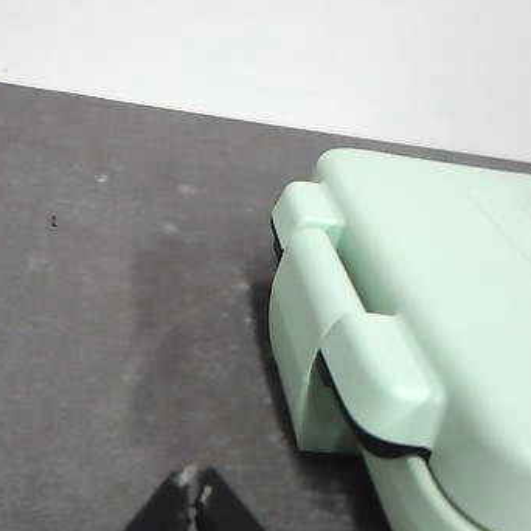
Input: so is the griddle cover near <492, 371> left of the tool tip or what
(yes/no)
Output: no
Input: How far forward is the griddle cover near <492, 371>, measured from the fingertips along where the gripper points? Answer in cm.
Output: Around 10 cm forward.
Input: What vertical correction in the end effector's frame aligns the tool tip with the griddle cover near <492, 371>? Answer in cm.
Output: Move 2 cm down.
